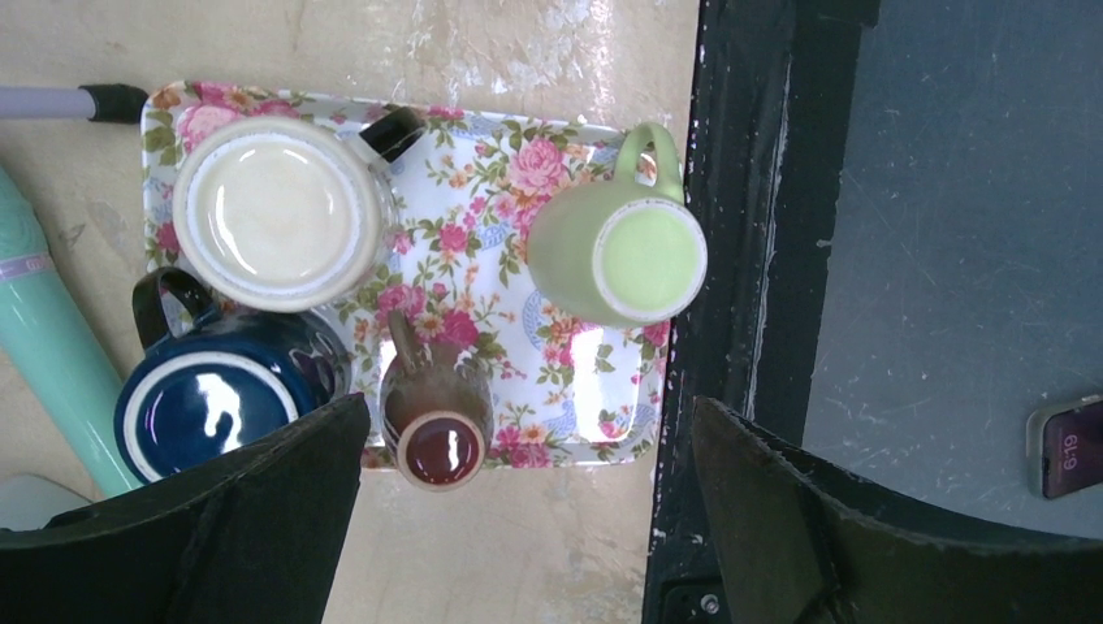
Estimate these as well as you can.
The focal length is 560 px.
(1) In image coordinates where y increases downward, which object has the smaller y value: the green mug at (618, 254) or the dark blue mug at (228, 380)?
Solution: the green mug
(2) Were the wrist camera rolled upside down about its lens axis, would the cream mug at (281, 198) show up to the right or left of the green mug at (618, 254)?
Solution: right
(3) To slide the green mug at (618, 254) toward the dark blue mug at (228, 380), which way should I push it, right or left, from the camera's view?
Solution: left
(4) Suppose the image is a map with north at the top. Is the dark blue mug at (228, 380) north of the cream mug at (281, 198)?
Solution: no
